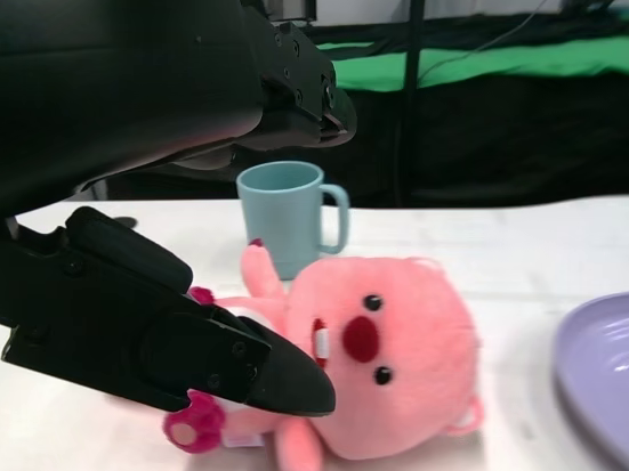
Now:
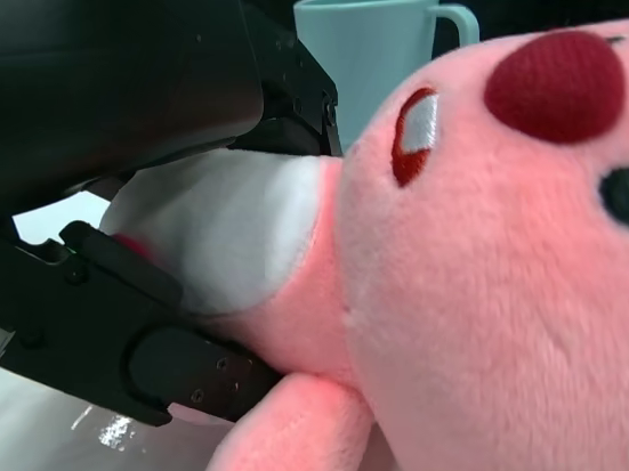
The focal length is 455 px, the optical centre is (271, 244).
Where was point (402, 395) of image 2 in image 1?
[341, 411]
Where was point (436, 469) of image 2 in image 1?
[355, 432]
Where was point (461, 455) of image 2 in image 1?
[361, 425]
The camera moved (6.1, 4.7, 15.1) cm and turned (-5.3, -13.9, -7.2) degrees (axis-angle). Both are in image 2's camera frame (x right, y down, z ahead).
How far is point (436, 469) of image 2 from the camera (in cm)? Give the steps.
Match in image 1: (355, 432)
Lens distortion: small
Without the rotation = (355, 432) rotated by (5.3, 13.9, 7.2) degrees = (448, 412)
Shift in y = 412 - 469 = -57 px
Pixels from centre = 412 - 244 = 168 px
Depth = (focal length · move down - pixels from centre · move ahead) / shift = (455 · 4.7 - 168 · 15.1) / (-57) = (2138.5 - 2536.8) / (-57) = -398.3 / (-57) = 7.0 cm
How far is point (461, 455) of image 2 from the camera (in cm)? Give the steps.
Match in image 1: (361, 425)
Lens distortion: small
Without the rotation = (361, 425) rotated by (5.3, 13.9, 7.2) degrees = (456, 406)
Shift in y = 406 - 455 = -49 px
Pixels from centre = 406 - 244 = 162 px
Depth = (focal length · move down - pixels from centre · move ahead) / shift = (455 · 4.7 - 162 · 15.1) / (-49) = (2138.5 - 2446.2) / (-49) = -307.7 / (-49) = 6.3 cm
